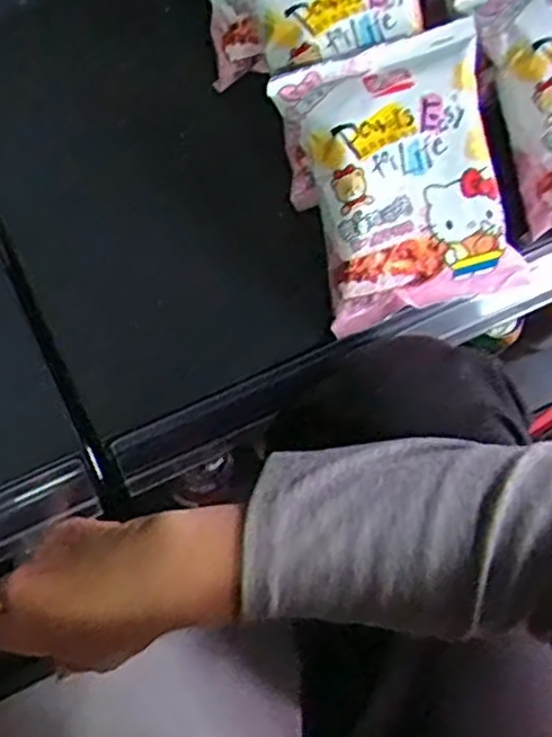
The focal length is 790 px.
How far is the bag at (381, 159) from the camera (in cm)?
52.8
